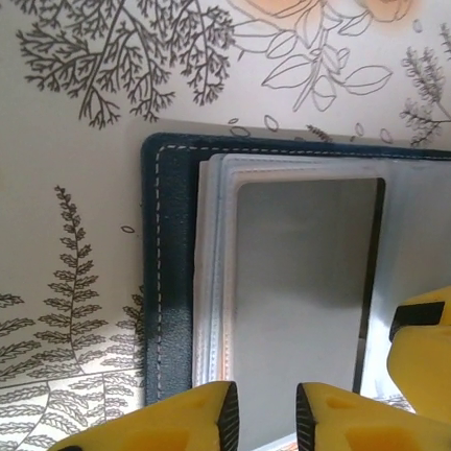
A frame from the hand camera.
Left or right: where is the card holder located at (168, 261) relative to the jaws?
To reach the card holder located at (168, 261), the hand has to go left.
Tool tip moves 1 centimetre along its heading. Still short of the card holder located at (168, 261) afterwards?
Yes.
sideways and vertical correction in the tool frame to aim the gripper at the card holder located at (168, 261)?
To line the gripper up with the card holder located at (168, 261) in its own frame, it should move 0.026 m left and 0.023 m up.
